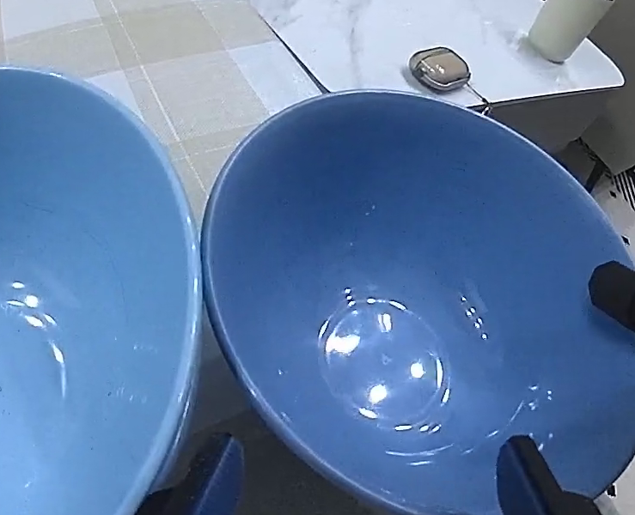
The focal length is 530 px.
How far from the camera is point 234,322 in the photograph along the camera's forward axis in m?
0.16

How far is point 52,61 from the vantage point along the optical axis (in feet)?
1.03

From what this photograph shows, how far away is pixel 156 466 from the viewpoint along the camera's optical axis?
105mm

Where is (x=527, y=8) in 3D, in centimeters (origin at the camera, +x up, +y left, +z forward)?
(47.1, -37.1, 83.9)

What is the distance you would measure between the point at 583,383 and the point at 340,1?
23.60 inches

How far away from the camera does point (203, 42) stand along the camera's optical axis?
353 millimetres

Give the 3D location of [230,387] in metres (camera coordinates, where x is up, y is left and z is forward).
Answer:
(-0.056, 0.038, 0.222)

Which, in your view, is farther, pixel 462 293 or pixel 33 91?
pixel 462 293

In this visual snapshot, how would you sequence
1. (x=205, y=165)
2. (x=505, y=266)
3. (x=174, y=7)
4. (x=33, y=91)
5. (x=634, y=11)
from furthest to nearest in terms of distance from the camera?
(x=634, y=11), (x=174, y=7), (x=205, y=165), (x=505, y=266), (x=33, y=91)

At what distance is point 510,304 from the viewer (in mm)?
213

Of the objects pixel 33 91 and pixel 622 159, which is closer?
pixel 33 91

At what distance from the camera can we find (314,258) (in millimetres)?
212

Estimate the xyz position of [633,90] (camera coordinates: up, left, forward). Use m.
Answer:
(0.429, -0.751, 1.069)

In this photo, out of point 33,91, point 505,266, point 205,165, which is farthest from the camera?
point 205,165

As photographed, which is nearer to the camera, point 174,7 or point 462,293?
point 462,293

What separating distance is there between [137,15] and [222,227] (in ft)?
0.97

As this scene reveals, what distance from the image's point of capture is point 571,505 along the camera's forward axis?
0.252ft

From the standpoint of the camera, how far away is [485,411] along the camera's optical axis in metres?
0.20

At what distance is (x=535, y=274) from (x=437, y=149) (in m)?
0.07

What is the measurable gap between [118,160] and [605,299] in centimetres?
17.6

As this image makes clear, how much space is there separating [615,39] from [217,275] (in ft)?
4.18

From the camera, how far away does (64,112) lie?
0.17 meters

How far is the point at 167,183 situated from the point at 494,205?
139mm
